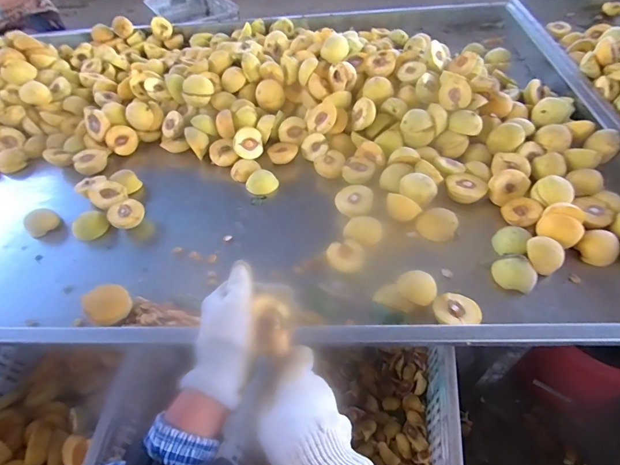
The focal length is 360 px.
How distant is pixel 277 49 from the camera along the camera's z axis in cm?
94.2

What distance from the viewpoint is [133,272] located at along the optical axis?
59.7 centimetres

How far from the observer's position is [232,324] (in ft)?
1.074

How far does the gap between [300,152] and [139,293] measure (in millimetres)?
421

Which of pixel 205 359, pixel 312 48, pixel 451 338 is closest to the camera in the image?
pixel 205 359

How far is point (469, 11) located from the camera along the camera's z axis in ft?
3.814

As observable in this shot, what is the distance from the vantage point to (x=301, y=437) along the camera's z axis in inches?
10.62

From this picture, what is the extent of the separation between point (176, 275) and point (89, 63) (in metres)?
0.767

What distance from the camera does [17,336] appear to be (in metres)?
0.472

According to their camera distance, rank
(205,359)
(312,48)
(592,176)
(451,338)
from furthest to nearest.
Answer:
(312,48) → (592,176) → (451,338) → (205,359)

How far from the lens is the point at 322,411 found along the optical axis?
294 mm

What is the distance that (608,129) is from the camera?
0.663 m

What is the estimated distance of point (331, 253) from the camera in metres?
0.570

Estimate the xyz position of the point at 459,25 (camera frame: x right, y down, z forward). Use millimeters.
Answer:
(474, -648, 1179)

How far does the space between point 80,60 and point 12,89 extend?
8.96 inches

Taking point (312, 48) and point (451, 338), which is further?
point (312, 48)

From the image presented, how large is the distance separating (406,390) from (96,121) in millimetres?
807

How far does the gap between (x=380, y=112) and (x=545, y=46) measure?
1.916ft

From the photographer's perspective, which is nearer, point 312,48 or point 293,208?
point 293,208

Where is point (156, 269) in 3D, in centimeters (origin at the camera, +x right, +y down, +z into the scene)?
(-25.5, 6.3, 60.2)

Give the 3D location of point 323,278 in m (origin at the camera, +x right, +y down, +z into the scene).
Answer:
(0.021, 0.072, 0.553)

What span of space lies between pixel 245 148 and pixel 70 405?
615 mm
